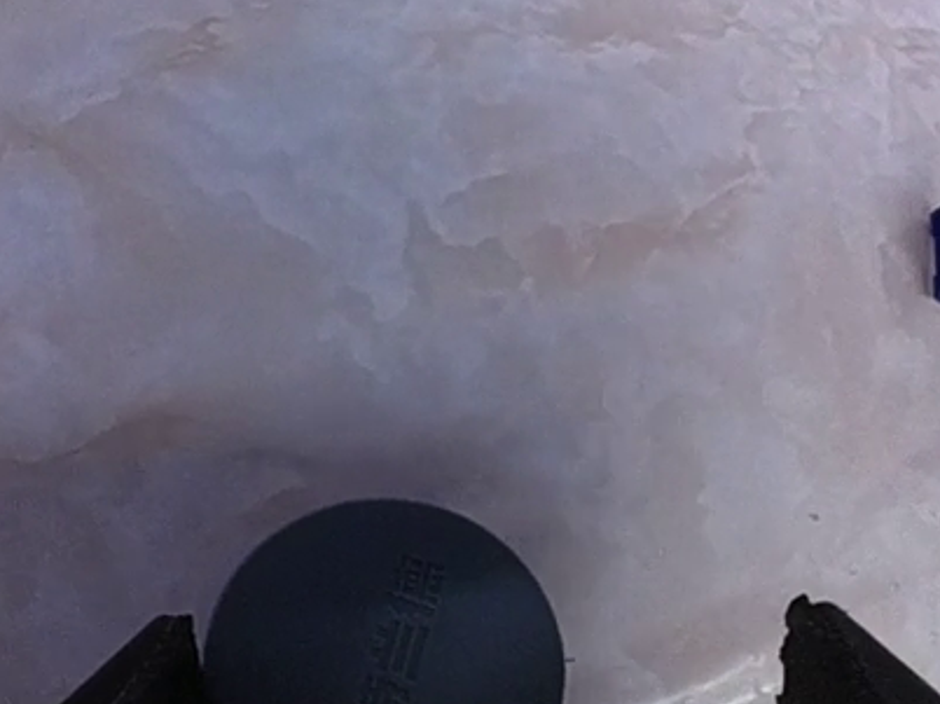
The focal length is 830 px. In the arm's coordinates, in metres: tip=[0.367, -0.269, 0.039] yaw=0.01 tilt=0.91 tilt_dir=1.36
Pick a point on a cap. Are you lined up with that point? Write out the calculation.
Cap: at (384, 646)
Where the gripper would land if it went straight down: (472, 653)
Error right in the picture ≈ -0.012 m
Error up in the picture ≈ 0.001 m
Picture right, in the arm's axes = (cos(yaw), sin(yaw)) = (cos(0.01), sin(0.01)) = (1.000, 0.010)
Picture up, in the arm's axes = (-sin(yaw), cos(yaw)) = (-0.010, 1.000)
Move = error right * picture right + error up * picture up = -0.012 * (1.000, 0.010) + 0.001 * (-0.010, 1.000) = (-0.012, 0.001) m
Goal = tip + move = (0.367, -0.269) + (-0.012, 0.001) = (0.355, -0.268) m
Length of the move = sqrt((-0.012)^2 + 0.001^2) = 0.012 m
Lined up (within 0.02 m)? 0.012 < 0.02, so yes
